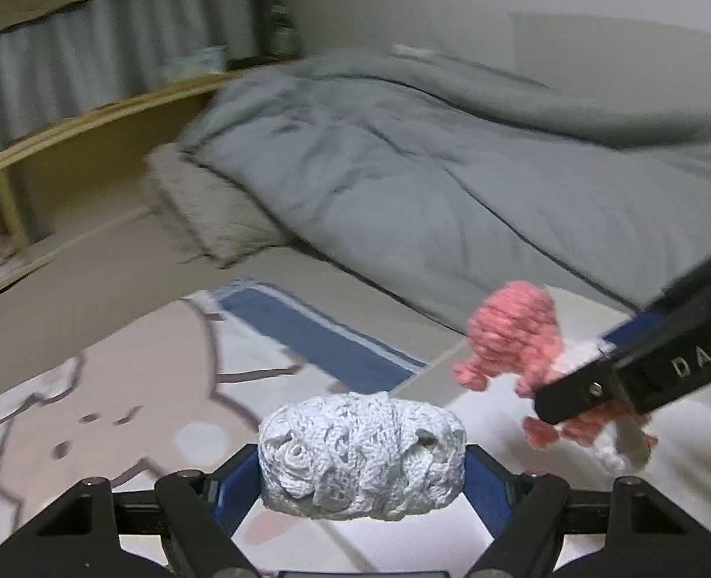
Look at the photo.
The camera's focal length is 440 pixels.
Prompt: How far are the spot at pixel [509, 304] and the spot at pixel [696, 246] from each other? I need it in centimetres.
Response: approx 28.1 centimetres

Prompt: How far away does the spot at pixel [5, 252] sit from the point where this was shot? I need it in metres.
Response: 0.825 metres or so.

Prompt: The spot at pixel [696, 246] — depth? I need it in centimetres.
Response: 31.8 centimetres from the camera.

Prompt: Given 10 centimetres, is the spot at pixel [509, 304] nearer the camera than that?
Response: no

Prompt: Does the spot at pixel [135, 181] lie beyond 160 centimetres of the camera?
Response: no

